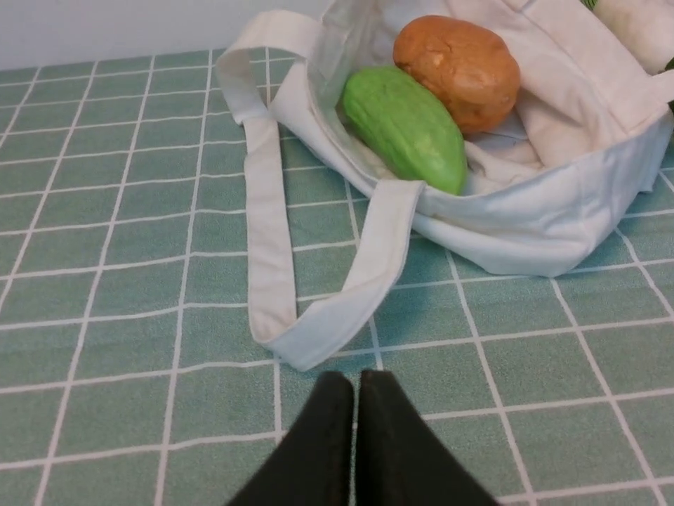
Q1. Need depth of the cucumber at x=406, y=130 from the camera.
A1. Roughly 0.344 metres

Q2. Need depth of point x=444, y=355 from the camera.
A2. Roughly 0.289 metres

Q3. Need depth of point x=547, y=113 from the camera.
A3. Roughly 0.385 metres

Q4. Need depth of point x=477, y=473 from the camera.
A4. Roughly 0.246 metres

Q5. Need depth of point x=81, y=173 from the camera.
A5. Roughly 0.407 metres

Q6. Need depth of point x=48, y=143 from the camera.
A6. Roughly 0.433 metres

